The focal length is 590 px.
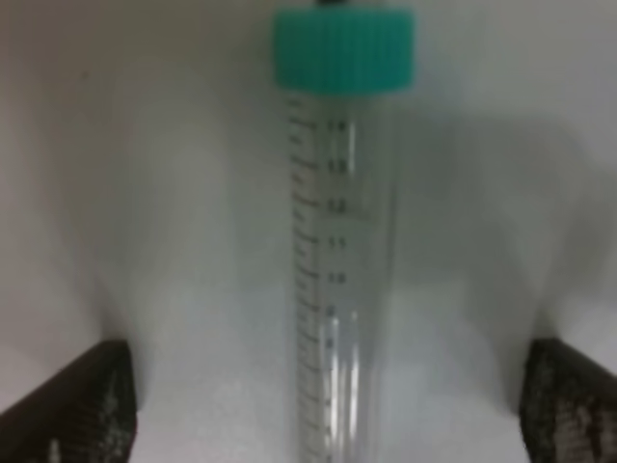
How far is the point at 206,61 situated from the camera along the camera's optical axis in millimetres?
104

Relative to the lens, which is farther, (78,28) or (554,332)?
(554,332)

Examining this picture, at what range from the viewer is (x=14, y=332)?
124 mm

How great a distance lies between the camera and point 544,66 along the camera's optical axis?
10.5 centimetres

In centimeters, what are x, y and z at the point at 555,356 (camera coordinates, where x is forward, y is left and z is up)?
(11.2, -4.6, -2.3)

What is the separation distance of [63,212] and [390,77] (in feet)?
0.22

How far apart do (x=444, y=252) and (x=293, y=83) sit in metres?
0.05

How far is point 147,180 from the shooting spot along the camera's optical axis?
112 mm

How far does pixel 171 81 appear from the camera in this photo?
0.11m

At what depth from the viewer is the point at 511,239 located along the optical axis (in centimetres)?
11.6

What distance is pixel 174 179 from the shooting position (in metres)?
0.11

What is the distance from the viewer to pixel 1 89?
0.11 m

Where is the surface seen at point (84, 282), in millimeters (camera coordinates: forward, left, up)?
(120, 46, -10)

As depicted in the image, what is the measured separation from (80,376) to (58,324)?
0.083 feet

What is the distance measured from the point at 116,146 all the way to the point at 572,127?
0.08m

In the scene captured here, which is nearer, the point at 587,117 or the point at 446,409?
the point at 587,117

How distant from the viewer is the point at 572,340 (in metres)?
0.12

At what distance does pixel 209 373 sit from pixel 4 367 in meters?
0.04

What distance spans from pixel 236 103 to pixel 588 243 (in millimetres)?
73

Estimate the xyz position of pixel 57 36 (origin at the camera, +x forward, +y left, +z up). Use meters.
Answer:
(0.103, 0.044, 0.034)
